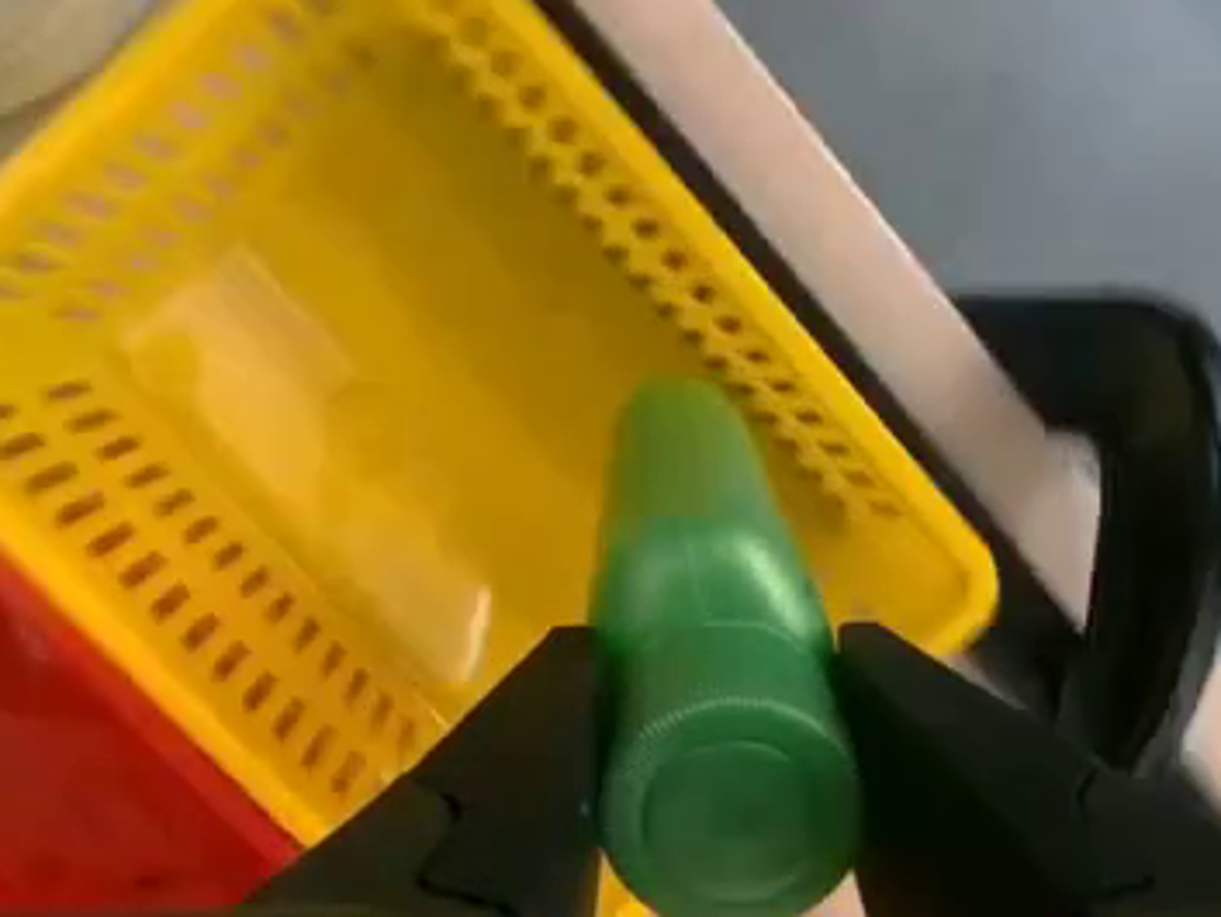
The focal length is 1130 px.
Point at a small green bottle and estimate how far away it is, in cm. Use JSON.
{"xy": [703, 631], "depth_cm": 9.6}
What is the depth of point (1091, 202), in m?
1.109
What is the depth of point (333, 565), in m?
0.229
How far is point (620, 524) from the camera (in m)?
0.122
